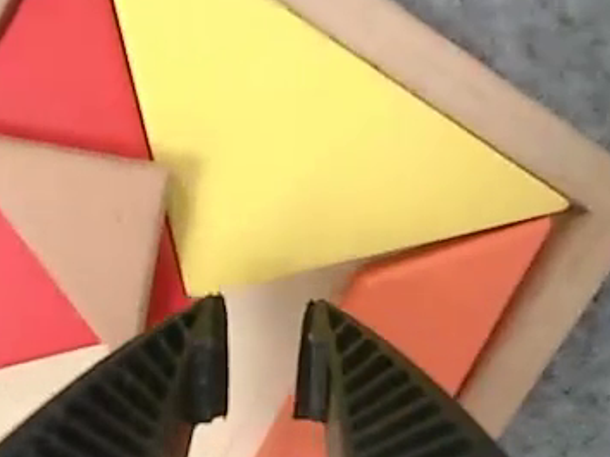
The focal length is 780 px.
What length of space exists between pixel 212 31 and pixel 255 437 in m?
0.08

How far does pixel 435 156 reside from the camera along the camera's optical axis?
143mm

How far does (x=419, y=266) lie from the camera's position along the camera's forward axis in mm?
146

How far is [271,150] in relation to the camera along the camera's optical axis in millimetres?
139

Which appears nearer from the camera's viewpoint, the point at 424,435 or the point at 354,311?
the point at 424,435

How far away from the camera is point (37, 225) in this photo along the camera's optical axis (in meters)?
0.13

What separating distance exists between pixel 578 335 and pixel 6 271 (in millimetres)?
111

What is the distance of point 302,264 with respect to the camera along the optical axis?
14.4cm

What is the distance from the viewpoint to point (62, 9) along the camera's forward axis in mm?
129

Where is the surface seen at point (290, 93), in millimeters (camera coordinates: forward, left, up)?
(137, 3, 24)

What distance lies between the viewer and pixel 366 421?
103mm

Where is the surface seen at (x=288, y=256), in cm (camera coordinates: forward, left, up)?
(14.4, 0.3, -0.5)

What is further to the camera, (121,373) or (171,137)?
(171,137)

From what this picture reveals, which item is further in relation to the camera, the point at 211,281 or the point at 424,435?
the point at 211,281

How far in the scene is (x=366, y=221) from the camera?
14.4cm

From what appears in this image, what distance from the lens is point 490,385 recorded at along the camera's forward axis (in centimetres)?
15.4

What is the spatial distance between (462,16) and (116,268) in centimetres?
7.8

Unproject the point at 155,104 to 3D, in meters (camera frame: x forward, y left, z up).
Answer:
(0.134, 0.026, 0.022)

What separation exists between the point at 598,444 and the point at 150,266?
100 millimetres
